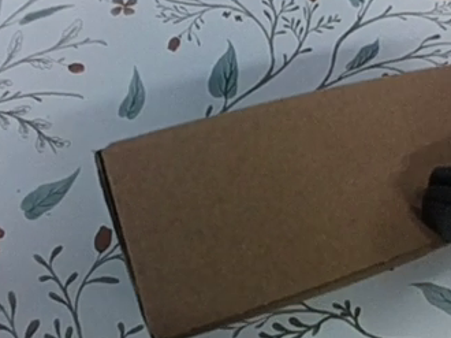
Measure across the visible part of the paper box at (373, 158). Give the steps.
Physical span ≈ 5.0 cm
Opposite edges: (350, 85), (405, 259)
Span in pixels = √((405 - 350)² + (259 - 85)²) = 182 px
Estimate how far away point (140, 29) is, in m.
0.216
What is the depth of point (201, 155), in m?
0.114
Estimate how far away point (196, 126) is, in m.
0.116
